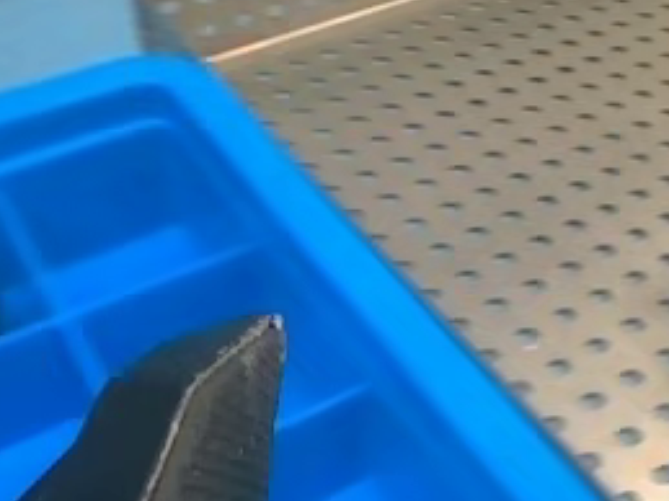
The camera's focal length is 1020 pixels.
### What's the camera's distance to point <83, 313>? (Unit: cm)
25.3

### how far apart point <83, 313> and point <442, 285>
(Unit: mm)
106

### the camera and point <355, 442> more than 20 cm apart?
Yep

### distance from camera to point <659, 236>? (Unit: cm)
31.9

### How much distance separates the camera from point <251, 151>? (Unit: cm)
26.9

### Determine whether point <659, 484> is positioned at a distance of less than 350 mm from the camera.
Yep

